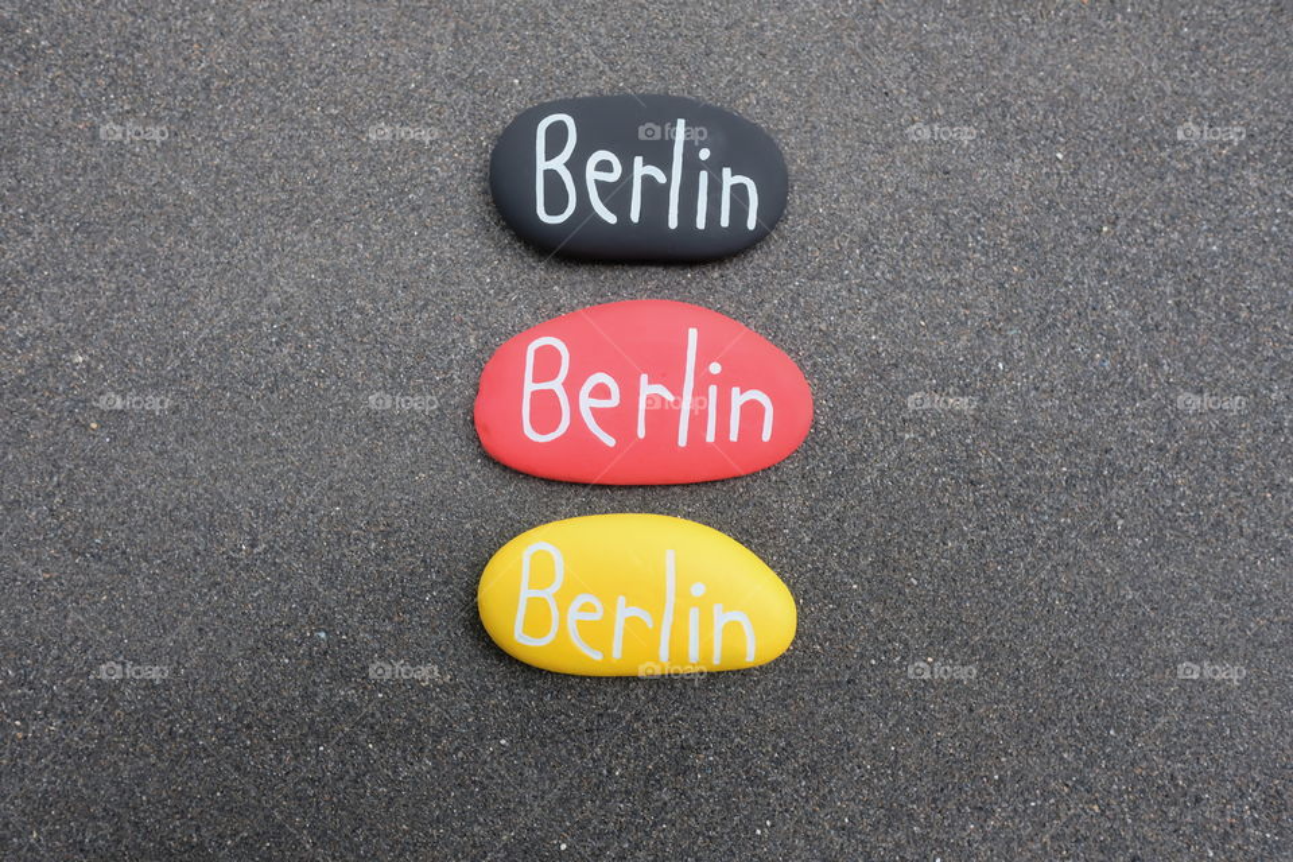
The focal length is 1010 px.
Tell me the actual length of the yellow painted stone located at [633, 598].
=> I'd guess 2.7 in.
Tell me how long the smooth oval pebble located at [640, 396] is, end to end.
=> 2.9 in end to end.
Next: overall length of the black painted stone located at [616, 194].
=> Approximately 2.6 in.
camera to the black painted stone located at [616, 194] distance pls
=> It's 8.9 in away.
Estimate the distance between the camera and the yellow painted stone located at [633, 598].
=> About 8.7 in from the camera.
